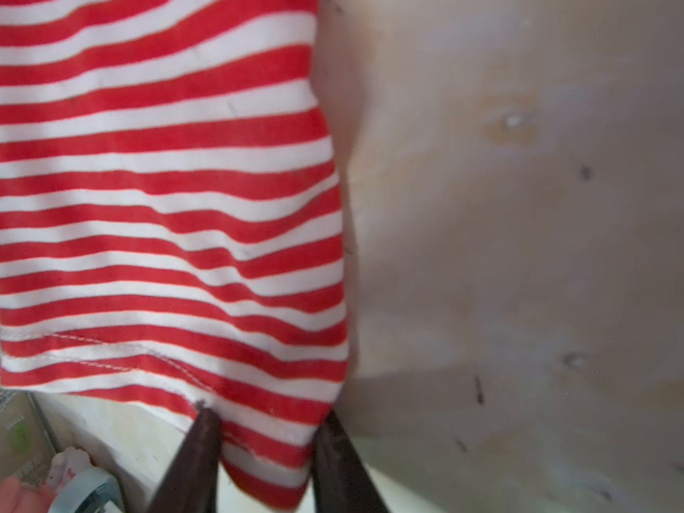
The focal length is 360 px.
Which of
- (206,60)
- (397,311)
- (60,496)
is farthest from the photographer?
(60,496)

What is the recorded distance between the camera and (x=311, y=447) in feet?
0.291

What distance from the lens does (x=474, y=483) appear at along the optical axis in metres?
0.091

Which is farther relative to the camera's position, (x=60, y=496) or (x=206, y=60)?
(x=60, y=496)

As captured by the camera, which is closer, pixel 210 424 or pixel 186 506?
pixel 186 506

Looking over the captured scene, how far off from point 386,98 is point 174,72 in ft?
0.133

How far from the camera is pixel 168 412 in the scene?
0.106 m

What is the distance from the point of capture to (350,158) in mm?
71

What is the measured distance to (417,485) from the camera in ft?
0.319

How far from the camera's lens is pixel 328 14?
6.0 cm

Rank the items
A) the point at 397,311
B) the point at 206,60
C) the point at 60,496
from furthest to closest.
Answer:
the point at 60,496 > the point at 397,311 > the point at 206,60

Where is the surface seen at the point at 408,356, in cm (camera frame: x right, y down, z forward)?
(1.3, 1.9, 8.4)

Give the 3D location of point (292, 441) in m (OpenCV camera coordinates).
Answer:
(-0.012, 0.039, 0.086)

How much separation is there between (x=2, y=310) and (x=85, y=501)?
113 millimetres

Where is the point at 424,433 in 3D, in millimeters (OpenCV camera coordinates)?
(17, 36, 90)

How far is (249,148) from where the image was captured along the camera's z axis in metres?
0.064

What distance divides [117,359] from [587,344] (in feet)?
0.374

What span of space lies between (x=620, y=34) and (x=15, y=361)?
15.3 centimetres

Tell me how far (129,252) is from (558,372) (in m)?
0.097

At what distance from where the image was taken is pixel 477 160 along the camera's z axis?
6.4cm

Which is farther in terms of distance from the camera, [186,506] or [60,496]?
[60,496]

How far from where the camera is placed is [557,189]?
63mm

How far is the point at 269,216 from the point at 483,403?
0.055 meters
